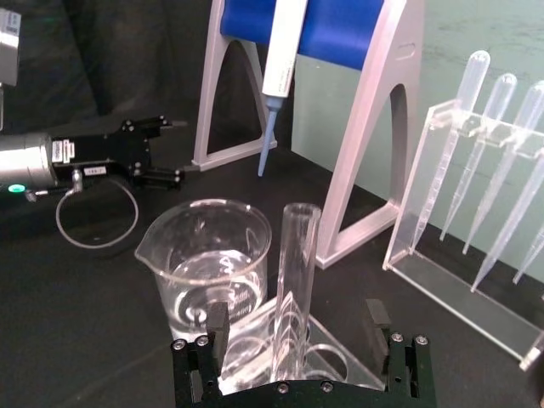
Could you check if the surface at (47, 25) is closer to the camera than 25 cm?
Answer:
no
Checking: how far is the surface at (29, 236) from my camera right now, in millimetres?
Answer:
419 mm
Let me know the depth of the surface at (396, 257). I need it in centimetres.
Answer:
38.0 cm
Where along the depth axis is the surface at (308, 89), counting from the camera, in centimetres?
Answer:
93.4 cm
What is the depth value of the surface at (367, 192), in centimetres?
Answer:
51.6 cm
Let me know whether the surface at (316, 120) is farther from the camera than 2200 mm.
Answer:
no
